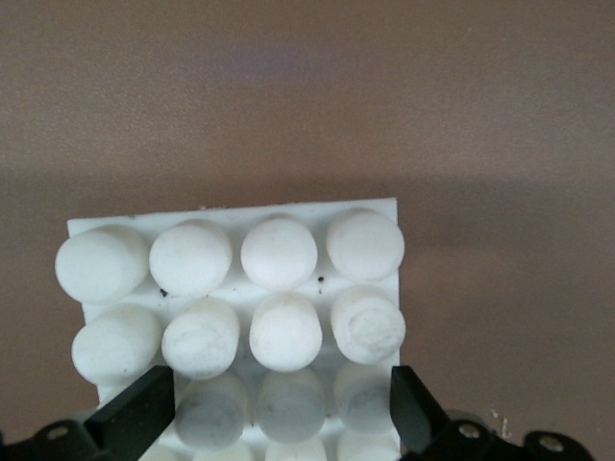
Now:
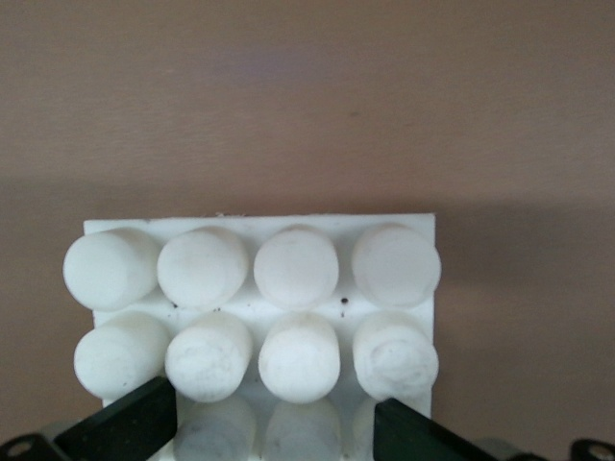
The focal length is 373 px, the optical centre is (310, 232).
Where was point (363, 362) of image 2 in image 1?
moved
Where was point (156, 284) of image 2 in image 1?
moved
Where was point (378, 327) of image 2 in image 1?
moved
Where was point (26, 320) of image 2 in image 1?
out of view
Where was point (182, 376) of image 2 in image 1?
moved
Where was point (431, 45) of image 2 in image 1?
out of view
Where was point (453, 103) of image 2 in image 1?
out of view
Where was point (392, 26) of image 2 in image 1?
out of view
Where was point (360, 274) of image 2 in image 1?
moved
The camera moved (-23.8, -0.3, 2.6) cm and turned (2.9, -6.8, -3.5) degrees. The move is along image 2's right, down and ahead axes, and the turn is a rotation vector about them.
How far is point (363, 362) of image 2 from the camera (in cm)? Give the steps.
Same point in image 1: it moved, so can't triangulate
Depth by eye ≈ 11.7 cm
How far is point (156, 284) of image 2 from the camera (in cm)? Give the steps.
Same point in image 1: it moved, so can't triangulate
Depth by eye ≈ 12.7 cm
